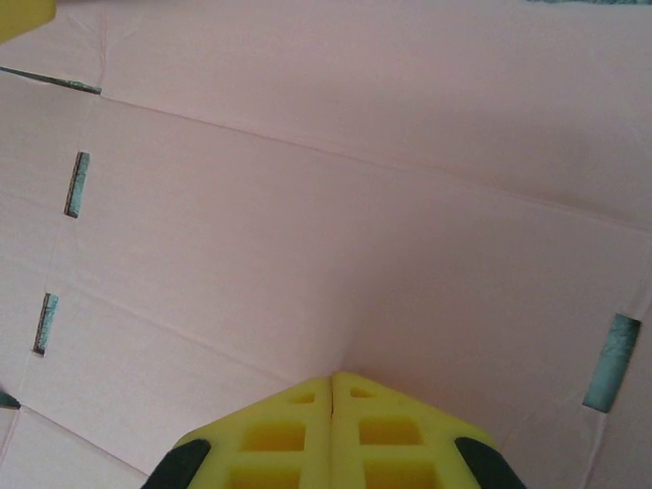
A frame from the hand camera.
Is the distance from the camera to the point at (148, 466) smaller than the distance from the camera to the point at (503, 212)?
No
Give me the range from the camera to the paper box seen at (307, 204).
The paper box seen at (307, 204) sits about 3.9 inches away.
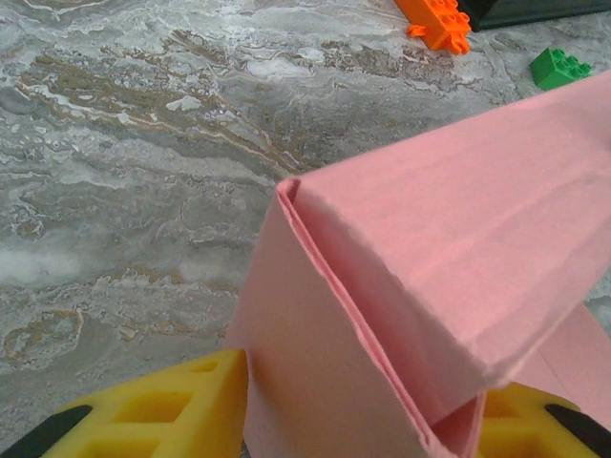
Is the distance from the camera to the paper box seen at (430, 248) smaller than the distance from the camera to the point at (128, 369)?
Yes
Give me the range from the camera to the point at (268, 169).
The point at (268, 169) sits about 7.2 inches away.
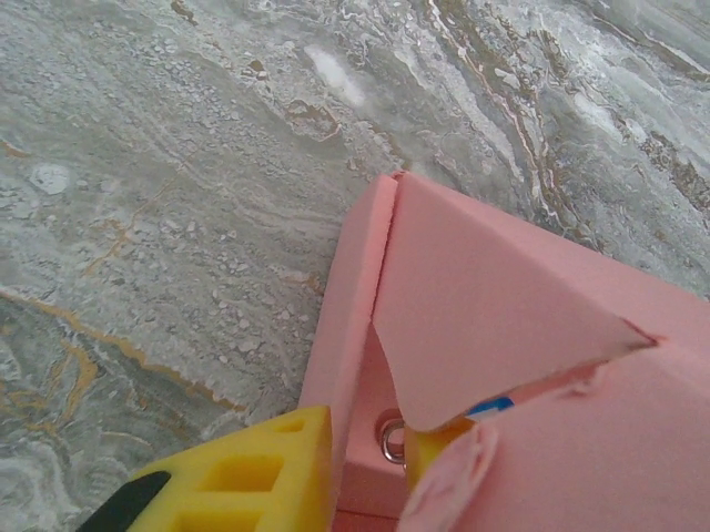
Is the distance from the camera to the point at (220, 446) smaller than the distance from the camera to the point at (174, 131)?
Yes
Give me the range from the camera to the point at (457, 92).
The point at (457, 92) sits about 8.3 inches away.
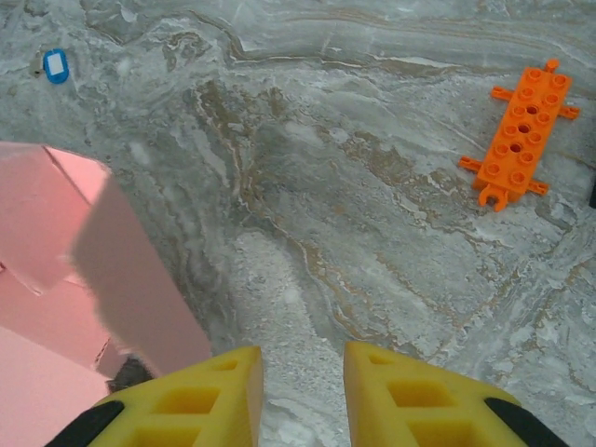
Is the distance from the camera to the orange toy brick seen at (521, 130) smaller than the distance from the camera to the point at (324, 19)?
Yes
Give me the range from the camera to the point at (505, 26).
The point at (505, 26) sits about 11.8 inches away.
